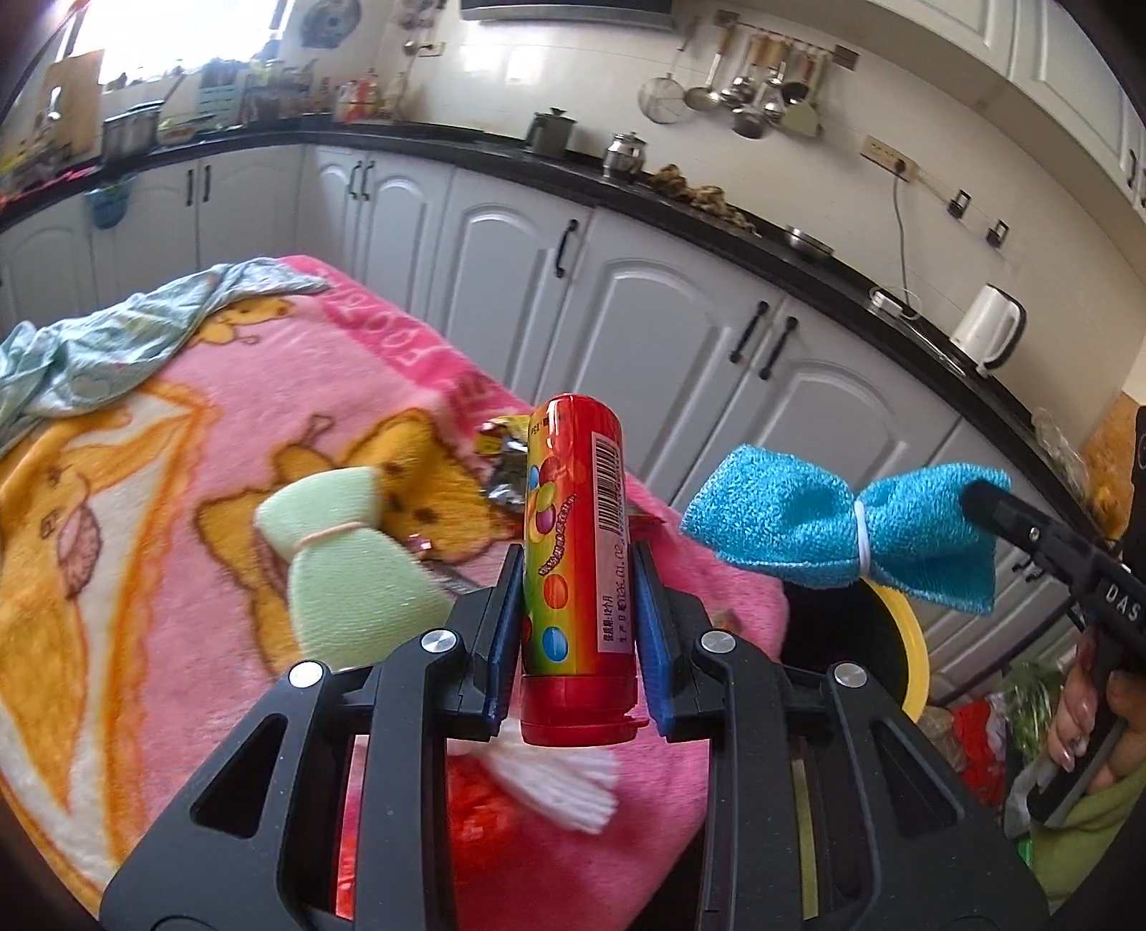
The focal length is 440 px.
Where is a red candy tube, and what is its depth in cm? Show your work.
Position in the image: (576, 545)
Opposite edges: (523, 570), (632, 570)
Size in pixels = 632 - 523 = 109 px
Physical size ≈ 2.6 cm
Depth = focal length * physical size / size in pixels = 440 * 2.6 / 109 = 10.5 cm
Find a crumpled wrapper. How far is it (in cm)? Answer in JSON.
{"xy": [508, 458], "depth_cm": 30.3}
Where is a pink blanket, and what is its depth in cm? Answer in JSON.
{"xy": [214, 445], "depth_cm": 25.7}
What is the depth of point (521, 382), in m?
1.054
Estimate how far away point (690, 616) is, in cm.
8.9
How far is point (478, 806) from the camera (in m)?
0.131
